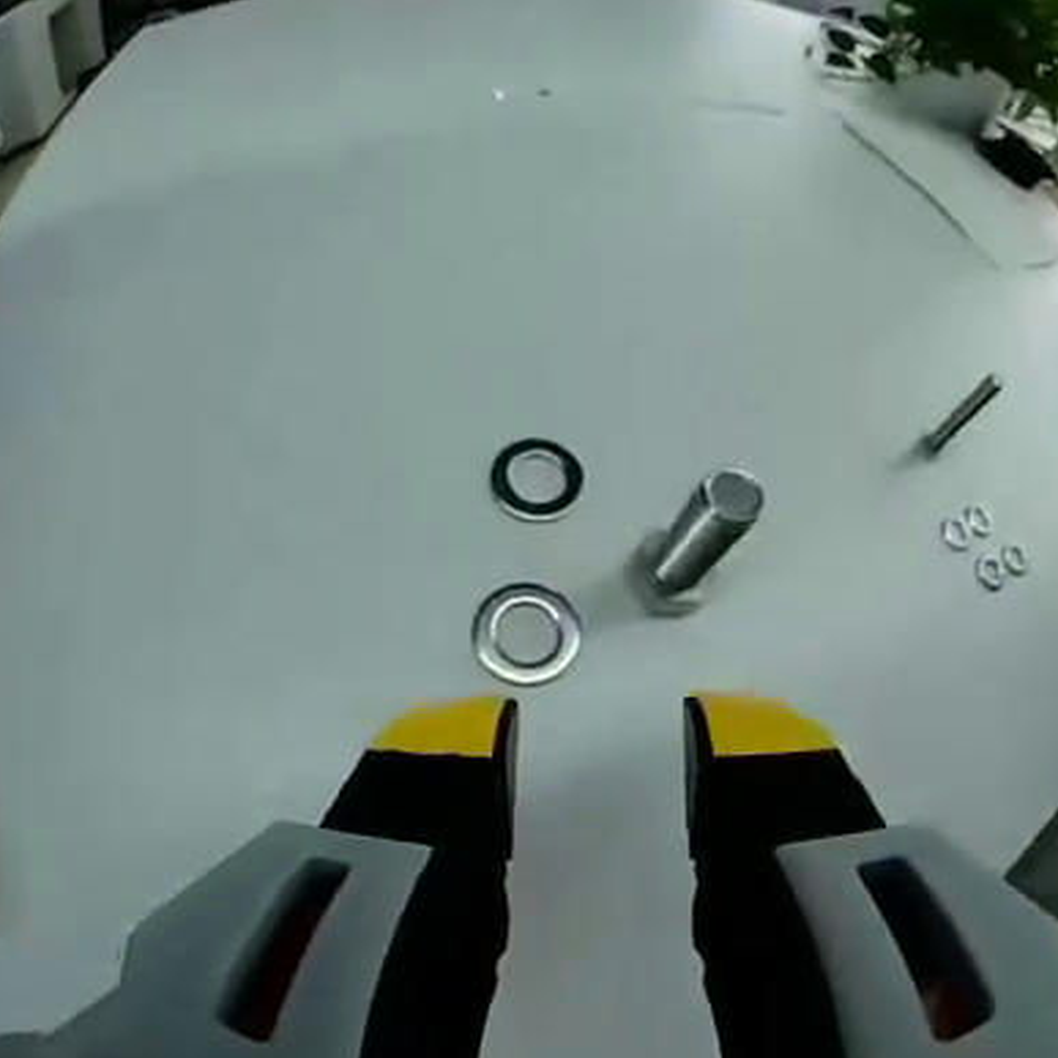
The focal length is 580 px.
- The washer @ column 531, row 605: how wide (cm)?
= 3.7
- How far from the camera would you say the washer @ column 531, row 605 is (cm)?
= 20.0
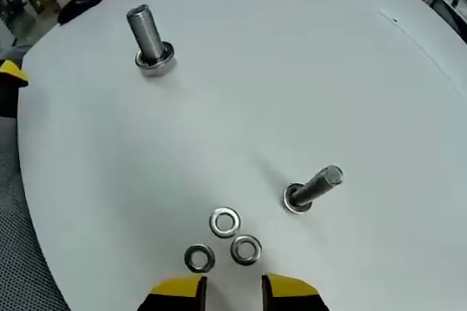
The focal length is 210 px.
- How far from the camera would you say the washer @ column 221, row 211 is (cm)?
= 13.7
